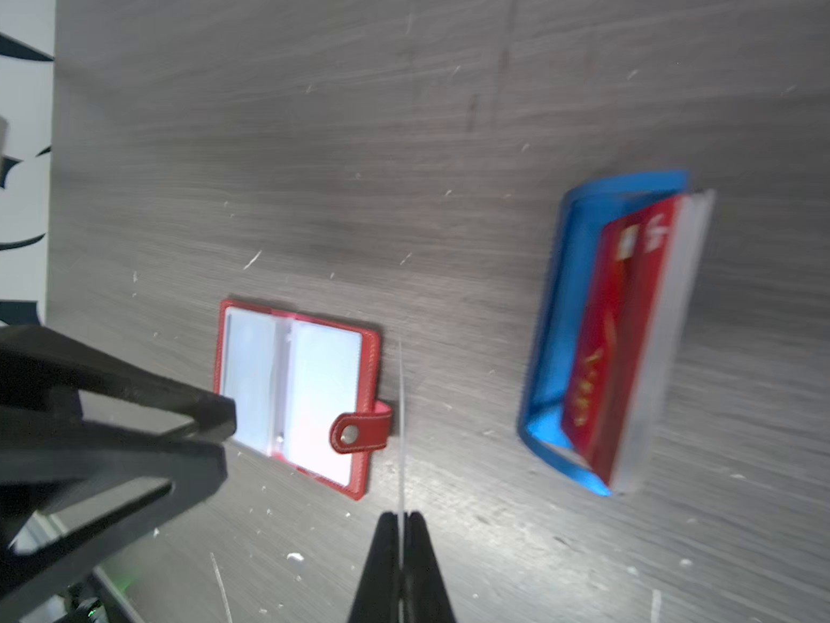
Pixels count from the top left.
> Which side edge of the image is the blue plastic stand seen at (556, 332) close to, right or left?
right
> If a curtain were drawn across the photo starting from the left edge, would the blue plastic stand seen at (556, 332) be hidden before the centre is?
no
